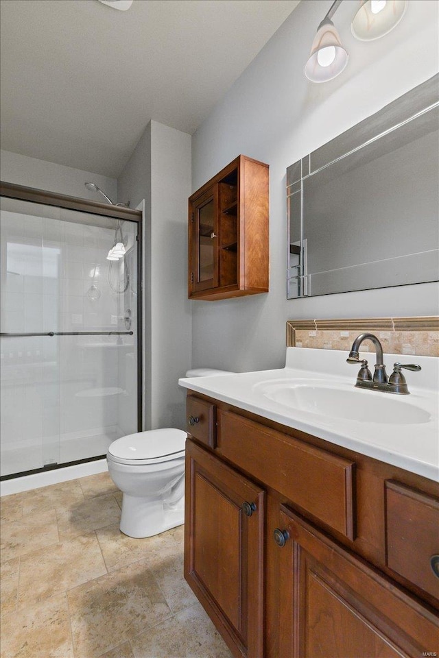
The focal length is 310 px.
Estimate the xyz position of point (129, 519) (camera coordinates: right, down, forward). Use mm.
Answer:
(-455, 960, 1556)

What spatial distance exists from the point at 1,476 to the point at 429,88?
289 centimetres

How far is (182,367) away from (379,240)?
5.50 ft

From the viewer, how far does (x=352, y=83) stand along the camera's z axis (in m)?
1.15

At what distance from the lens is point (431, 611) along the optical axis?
421mm

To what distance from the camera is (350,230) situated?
45.8 inches

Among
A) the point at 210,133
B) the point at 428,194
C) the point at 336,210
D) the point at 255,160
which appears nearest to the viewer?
the point at 428,194

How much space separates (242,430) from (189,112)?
2.28 meters

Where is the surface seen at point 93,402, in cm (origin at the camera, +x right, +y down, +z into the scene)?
(-99, 58, 242)

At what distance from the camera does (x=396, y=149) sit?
3.32ft

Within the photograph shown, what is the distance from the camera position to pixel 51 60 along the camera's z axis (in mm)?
1772

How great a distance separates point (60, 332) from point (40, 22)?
5.70 feet

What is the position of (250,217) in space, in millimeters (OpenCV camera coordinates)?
(150, -547, 1516)

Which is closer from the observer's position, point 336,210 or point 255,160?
point 336,210

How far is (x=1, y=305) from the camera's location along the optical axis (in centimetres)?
214

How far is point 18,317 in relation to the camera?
2.17 metres

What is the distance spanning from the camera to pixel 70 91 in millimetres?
2006

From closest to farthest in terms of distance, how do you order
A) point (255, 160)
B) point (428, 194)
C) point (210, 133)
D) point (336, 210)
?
point (428, 194)
point (336, 210)
point (255, 160)
point (210, 133)

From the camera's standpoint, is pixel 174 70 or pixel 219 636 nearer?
pixel 219 636

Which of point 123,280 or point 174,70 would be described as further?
point 123,280

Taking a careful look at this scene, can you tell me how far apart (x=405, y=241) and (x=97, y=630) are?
166 cm

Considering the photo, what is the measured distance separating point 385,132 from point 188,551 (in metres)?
1.60

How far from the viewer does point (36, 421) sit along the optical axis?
2252 mm
